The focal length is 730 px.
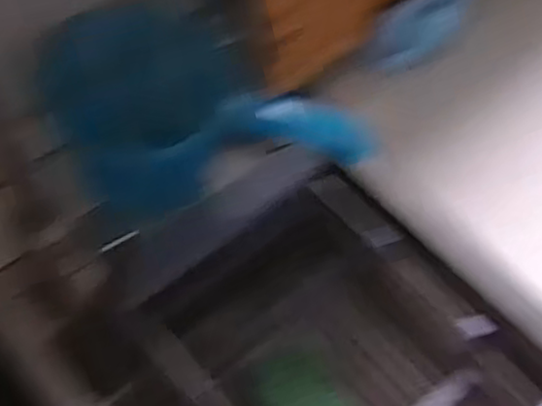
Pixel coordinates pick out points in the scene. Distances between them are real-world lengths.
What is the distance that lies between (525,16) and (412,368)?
38.0 centimetres

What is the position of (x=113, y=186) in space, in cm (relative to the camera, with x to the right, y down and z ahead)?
(-13.2, -1.2, 61.8)

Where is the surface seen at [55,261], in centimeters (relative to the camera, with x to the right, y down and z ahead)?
(-15.4, 4.3, 52.3)

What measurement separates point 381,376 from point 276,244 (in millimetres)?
152

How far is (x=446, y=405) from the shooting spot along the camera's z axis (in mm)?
618

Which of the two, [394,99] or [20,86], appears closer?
[20,86]

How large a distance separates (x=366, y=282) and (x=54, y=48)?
329 mm

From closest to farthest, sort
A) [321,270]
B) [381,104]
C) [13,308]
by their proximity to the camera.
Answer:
[13,308], [321,270], [381,104]

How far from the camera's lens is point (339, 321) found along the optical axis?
0.661 metres

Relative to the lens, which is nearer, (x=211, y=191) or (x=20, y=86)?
(x=20, y=86)

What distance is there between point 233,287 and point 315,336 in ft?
0.283

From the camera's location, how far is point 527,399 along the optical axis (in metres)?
0.593

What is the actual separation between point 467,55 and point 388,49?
14.6cm

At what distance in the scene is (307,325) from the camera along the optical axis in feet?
2.156

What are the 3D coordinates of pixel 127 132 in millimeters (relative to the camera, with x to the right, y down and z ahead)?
(-118, -57, 615)

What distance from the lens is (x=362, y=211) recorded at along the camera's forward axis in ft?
2.198

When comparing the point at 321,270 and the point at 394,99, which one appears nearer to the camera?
the point at 321,270

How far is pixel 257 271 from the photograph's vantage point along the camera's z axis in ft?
2.163

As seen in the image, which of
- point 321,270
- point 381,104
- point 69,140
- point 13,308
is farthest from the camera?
point 381,104

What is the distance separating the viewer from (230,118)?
1.865ft

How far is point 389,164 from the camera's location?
0.812 m

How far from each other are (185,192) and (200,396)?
185mm

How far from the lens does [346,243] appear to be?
26.37 inches
